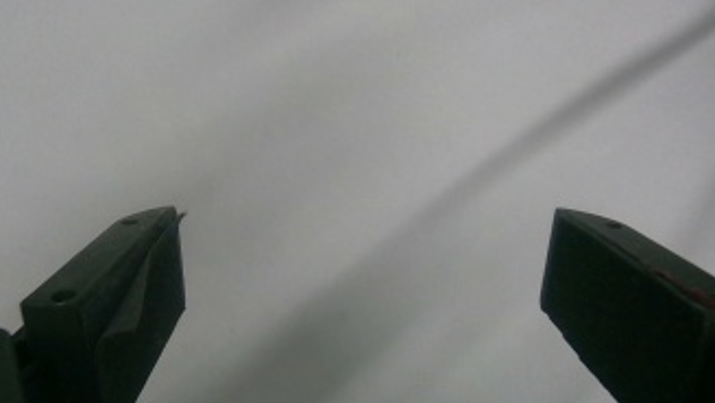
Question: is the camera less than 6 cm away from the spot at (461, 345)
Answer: no

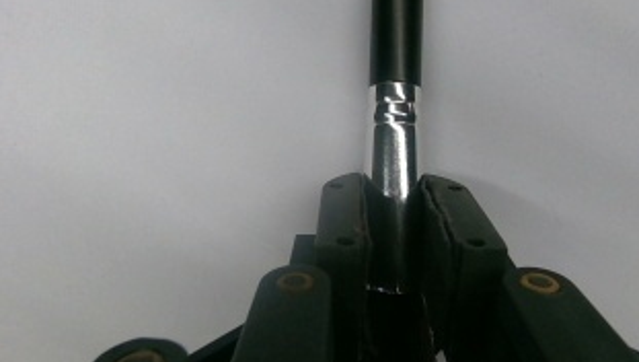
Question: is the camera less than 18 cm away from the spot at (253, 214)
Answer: yes

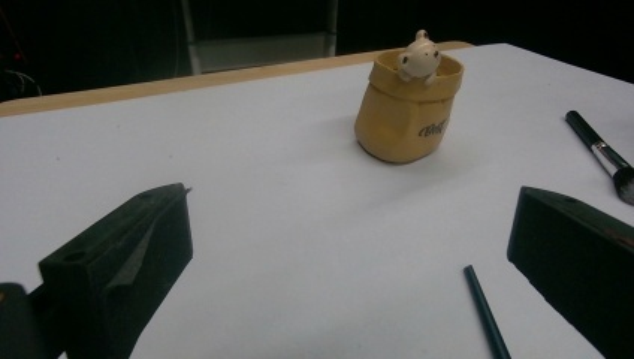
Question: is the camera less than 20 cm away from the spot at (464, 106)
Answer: no

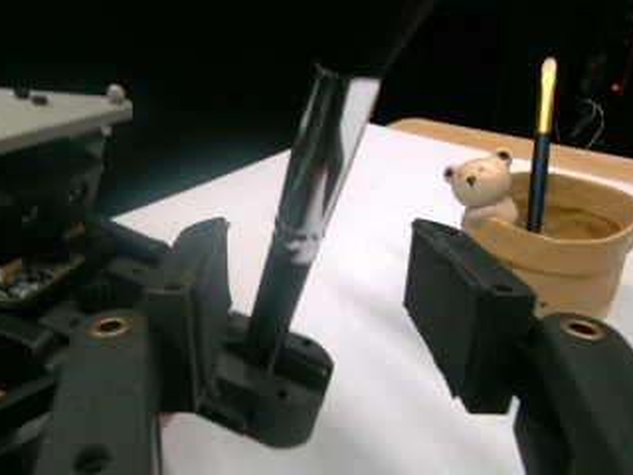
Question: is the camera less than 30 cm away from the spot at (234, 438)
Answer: yes

